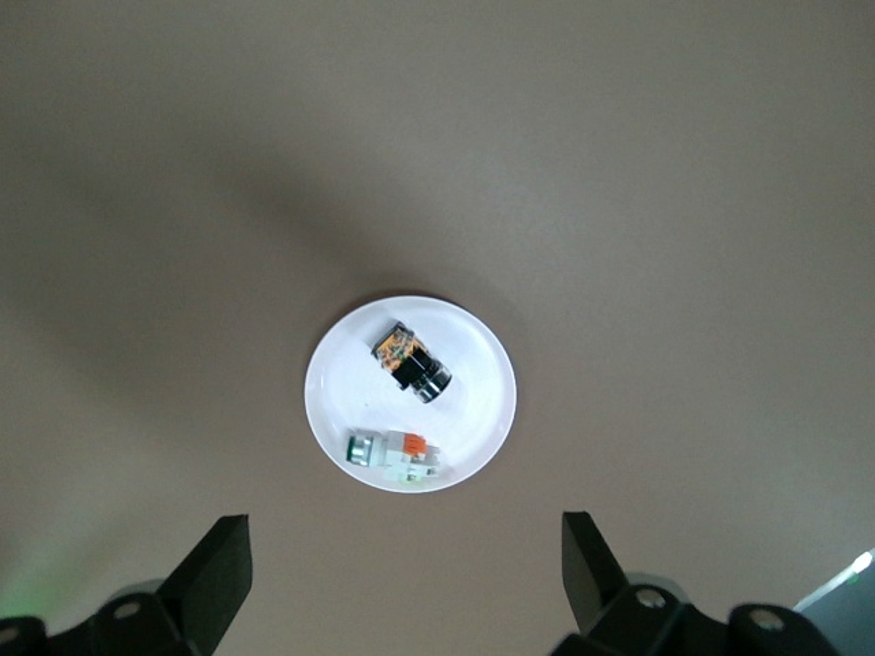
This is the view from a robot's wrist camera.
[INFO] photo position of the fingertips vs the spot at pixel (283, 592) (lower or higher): higher
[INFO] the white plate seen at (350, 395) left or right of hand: left
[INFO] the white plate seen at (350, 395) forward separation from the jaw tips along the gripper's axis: 309 mm
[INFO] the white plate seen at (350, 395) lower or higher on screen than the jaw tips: higher
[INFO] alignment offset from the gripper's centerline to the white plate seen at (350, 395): left: 67 mm and down: 35 mm
